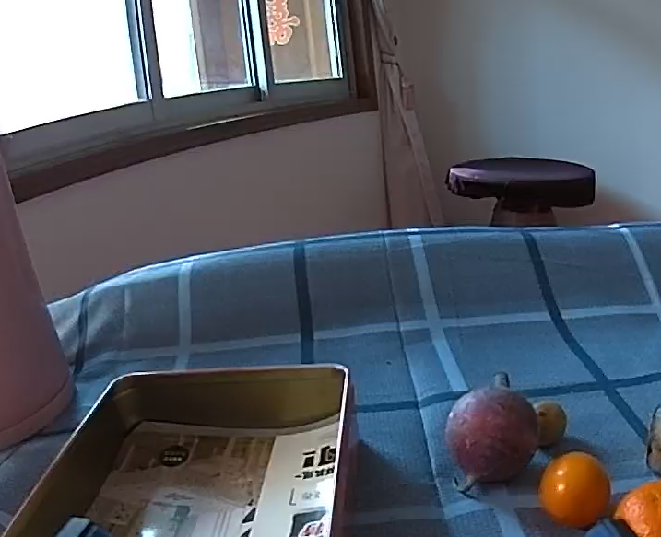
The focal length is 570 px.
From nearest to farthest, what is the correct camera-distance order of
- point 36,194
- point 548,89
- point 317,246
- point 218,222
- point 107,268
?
point 317,246, point 36,194, point 107,268, point 218,222, point 548,89

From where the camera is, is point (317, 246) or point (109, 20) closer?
point (317, 246)

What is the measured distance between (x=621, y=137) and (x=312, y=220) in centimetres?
142.6

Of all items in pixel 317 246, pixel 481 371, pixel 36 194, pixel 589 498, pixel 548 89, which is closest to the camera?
pixel 589 498

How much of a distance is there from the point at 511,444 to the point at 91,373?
0.350 metres

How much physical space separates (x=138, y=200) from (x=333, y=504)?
1.288m

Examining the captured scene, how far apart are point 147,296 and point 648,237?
47.0cm

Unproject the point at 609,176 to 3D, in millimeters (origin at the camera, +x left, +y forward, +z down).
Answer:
(-1248, 2317, -458)

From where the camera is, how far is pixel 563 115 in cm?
234.5

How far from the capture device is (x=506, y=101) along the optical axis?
96.63 inches

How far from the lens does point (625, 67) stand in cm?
212.7

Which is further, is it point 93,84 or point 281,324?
point 93,84

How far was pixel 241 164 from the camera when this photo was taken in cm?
170.7

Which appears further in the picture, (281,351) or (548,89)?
(548,89)

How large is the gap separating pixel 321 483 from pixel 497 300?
0.244 meters

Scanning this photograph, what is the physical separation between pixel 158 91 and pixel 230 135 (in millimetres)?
266

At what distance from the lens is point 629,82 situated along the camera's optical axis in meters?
2.142

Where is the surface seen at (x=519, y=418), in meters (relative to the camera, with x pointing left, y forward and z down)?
(-0.092, 0.256, 0.071)

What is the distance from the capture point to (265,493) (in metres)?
0.280

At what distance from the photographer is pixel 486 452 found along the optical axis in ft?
0.833

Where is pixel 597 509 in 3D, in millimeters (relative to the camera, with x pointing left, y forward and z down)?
(-124, 221, 107)

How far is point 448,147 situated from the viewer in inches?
104.52

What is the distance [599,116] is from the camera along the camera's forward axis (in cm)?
226.1
